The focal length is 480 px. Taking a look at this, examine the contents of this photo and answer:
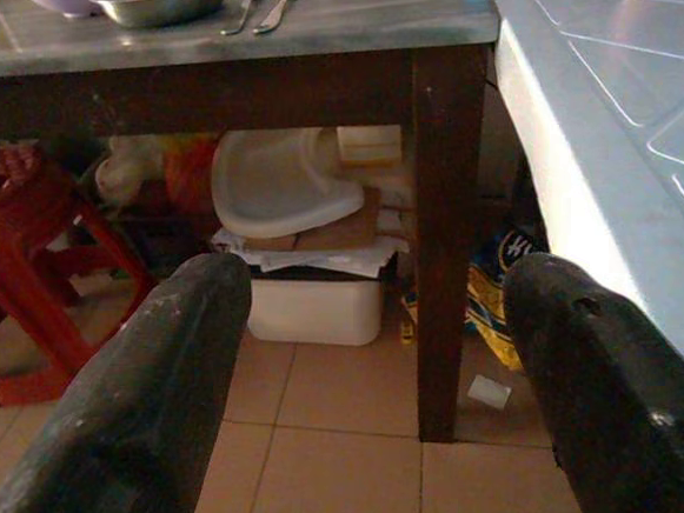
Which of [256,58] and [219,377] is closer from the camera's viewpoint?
[219,377]

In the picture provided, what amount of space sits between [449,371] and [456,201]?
31.1 centimetres

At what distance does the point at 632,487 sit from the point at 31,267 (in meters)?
0.994

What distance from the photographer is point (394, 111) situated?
44.0 centimetres

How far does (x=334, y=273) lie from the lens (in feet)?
3.132

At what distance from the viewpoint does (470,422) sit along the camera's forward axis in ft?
2.861

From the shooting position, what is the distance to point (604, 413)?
68 mm

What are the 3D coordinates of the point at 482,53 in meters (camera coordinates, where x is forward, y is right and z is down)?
(0.395, 0.117, -0.170)

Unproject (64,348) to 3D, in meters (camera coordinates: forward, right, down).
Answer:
(0.957, -0.555, 0.185)

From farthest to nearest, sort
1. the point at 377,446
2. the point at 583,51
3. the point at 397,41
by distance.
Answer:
the point at 377,446, the point at 397,41, the point at 583,51

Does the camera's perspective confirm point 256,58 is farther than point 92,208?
No

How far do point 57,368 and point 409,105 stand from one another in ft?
3.036

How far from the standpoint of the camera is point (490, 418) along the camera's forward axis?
34.36 inches

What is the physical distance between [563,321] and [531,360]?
1.7 centimetres

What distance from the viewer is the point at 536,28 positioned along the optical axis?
0.290 metres

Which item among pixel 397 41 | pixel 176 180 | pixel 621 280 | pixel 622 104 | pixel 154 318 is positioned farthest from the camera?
pixel 176 180

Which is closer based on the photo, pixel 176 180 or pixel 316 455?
pixel 316 455

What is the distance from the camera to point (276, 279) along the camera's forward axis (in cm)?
99.4

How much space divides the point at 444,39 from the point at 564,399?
0.372 meters

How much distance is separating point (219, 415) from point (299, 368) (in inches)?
37.16

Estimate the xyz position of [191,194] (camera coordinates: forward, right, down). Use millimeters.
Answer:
(1125, -354, -145)

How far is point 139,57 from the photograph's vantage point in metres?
0.450

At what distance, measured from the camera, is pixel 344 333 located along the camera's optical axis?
1027mm
